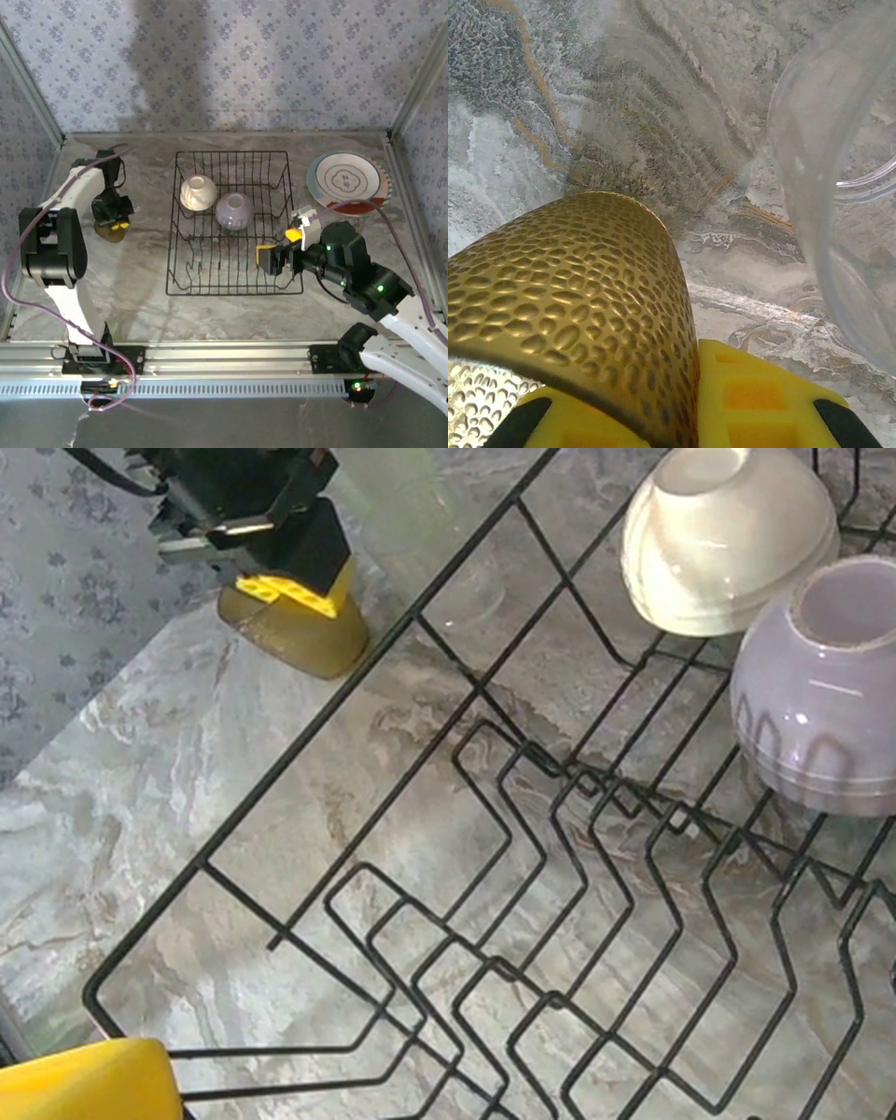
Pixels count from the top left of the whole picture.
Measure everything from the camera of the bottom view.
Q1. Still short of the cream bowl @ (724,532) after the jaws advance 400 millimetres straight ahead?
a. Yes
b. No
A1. b.

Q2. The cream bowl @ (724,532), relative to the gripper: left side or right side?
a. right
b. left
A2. a.

